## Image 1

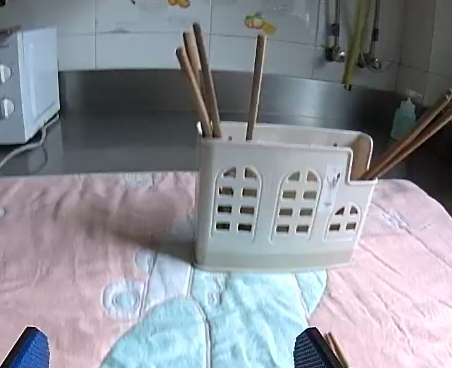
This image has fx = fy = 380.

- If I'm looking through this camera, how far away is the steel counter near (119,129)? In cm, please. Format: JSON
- {"result_cm": 88.8}
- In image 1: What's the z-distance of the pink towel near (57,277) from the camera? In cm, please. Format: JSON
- {"result_cm": 35.5}
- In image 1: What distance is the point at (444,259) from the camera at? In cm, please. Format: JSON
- {"result_cm": 46.3}
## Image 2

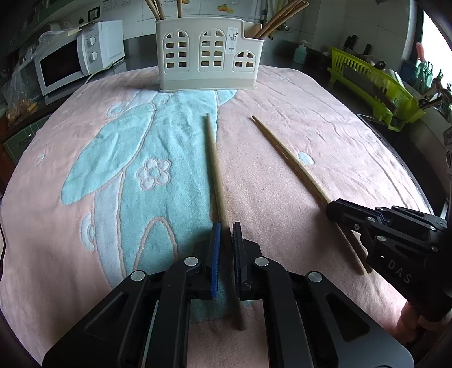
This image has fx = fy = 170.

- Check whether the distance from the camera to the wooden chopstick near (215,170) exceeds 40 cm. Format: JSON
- {"result": false}
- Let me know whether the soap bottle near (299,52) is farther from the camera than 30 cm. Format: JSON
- {"result": true}
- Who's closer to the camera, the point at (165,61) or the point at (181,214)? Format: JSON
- {"result": "point at (181,214)"}
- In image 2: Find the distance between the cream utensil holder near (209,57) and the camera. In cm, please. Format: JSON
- {"result_cm": 24.5}
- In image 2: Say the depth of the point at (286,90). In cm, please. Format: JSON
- {"result_cm": 33.7}
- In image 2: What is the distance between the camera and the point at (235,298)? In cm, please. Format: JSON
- {"result_cm": 10.1}
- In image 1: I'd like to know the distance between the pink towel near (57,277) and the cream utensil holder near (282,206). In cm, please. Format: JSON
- {"result_cm": 24.1}
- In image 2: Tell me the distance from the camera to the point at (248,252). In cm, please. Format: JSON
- {"result_cm": 8.5}
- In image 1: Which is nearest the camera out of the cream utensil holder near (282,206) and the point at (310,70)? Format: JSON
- {"result": "cream utensil holder near (282,206)"}
